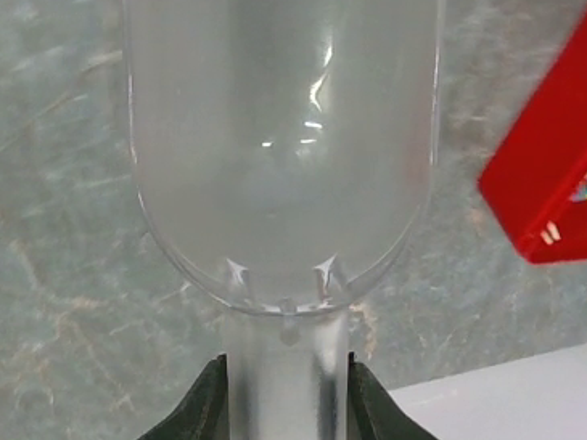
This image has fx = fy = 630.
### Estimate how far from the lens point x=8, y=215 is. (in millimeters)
300mm

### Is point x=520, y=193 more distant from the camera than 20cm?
yes

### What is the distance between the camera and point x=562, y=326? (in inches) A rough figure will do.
25in

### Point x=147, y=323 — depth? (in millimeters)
403mm

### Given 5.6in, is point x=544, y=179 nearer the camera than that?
no

